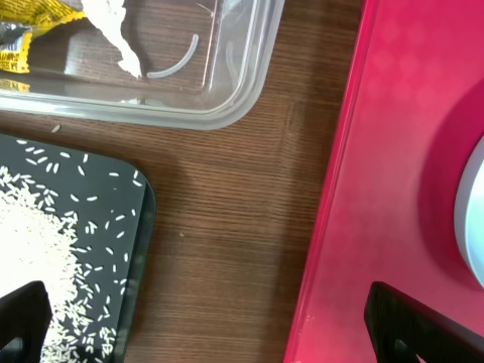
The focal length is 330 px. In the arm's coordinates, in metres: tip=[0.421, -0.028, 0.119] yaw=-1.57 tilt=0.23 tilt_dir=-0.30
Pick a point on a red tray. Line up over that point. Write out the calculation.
Red tray: at (442, 67)
Spot straight below the gripper: (195, 188)
Error right in the image ≈ 0.161 m
Error up in the image ≈ 0.082 m
Image right, in the arm's axes = (cos(yaw), sin(yaw)) = (cos(-1.57), sin(-1.57)) = (0.001, -1.000)
Image up, in the arm's axes = (-sin(yaw), cos(yaw)) = (1.000, 0.001)
Move = error right × image right + error up × image up = 0.161 × (0.001, -1.000) + 0.082 × (1.000, 0.001) = (0.082, -0.161) m
Goal = tip + move = (0.421, -0.028) + (0.082, -0.161) = (0.503, -0.189) m
Length of the move = √(0.082² + (-0.161)²) = 0.181 m
Already lined up (within 0.02 m)? 0.181 ≥ 0.02, so no
